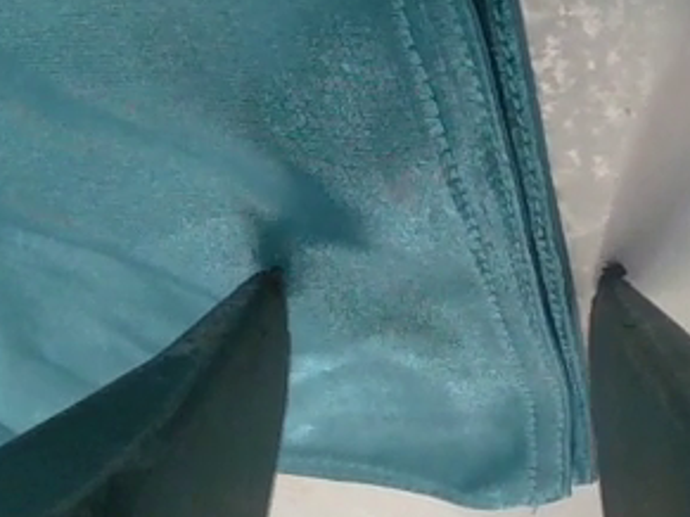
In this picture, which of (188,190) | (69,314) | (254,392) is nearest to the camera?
(254,392)

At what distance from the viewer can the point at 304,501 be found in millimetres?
282

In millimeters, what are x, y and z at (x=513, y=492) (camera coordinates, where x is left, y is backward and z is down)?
(-35, -213, 48)

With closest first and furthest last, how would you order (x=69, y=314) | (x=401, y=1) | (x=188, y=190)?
(x=401, y=1) < (x=188, y=190) < (x=69, y=314)

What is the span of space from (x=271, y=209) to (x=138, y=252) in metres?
0.03

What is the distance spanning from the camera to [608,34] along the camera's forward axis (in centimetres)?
10.2

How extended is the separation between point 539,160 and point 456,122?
13 millimetres

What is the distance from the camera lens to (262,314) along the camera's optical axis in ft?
0.41

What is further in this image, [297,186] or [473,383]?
[473,383]

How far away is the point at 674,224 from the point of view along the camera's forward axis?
13.1cm

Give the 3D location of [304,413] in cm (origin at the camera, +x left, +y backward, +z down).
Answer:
(0.7, -20.5, 3.0)

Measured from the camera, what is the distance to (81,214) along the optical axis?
0.15 metres

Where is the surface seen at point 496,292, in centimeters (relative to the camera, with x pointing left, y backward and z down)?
(-2.2, -14.9, 0.5)

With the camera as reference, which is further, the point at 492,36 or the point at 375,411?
the point at 375,411

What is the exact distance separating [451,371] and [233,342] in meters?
0.07

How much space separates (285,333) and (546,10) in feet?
0.20

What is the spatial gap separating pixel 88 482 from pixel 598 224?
3.14 inches

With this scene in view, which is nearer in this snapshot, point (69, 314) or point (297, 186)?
point (297, 186)

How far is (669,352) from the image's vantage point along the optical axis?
4.20 inches

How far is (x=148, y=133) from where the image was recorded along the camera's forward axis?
0.425 feet

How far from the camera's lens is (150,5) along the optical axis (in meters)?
0.11

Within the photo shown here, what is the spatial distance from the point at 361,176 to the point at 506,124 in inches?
0.86

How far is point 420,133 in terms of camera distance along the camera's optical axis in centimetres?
11.8
